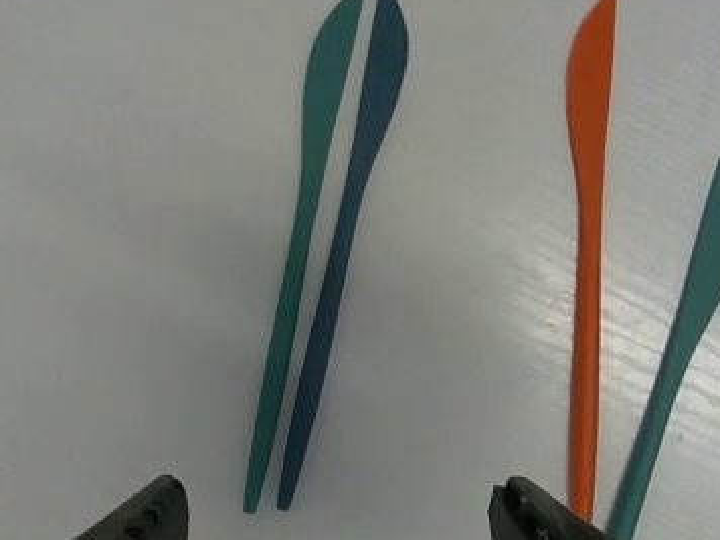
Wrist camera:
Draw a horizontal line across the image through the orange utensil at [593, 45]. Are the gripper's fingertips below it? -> yes
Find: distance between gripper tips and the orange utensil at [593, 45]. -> 194mm
